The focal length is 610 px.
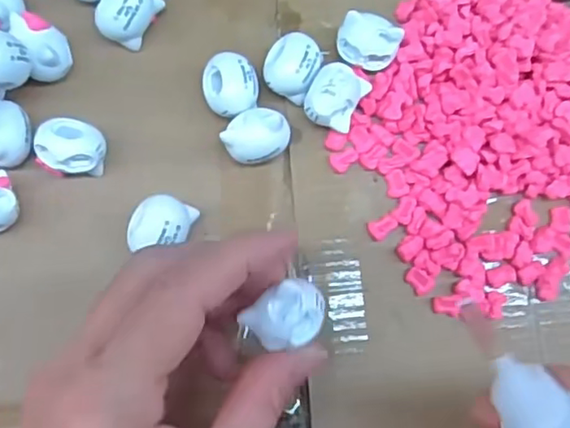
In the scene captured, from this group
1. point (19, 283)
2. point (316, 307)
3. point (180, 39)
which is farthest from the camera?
point (180, 39)

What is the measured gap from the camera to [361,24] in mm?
252

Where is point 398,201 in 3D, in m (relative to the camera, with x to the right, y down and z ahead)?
(0.048, -0.005, 0.257)

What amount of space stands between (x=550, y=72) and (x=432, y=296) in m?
0.109

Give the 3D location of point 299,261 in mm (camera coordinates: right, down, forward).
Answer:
(6, 19, 250)

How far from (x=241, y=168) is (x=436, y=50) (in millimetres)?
100

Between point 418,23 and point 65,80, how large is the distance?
15.3 centimetres

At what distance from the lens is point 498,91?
257 mm

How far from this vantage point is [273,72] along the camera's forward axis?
0.252 meters

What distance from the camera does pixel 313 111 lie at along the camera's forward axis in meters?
0.247

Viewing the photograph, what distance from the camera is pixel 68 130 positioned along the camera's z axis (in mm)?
238

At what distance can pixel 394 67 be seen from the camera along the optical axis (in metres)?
0.264

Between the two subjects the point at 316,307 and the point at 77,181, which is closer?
the point at 316,307

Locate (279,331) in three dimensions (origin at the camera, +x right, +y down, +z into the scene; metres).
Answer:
(-0.002, 0.038, 0.199)

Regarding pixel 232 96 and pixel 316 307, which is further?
pixel 232 96

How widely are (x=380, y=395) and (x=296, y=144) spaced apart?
0.109m

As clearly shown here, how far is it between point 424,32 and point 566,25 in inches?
2.66

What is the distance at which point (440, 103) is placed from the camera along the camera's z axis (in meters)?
0.258

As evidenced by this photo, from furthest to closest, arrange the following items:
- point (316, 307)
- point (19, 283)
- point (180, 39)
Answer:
point (180, 39) → point (19, 283) → point (316, 307)

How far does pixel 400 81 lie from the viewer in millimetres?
261

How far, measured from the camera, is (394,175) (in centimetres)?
25.7

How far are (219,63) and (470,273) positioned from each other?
5.27 inches
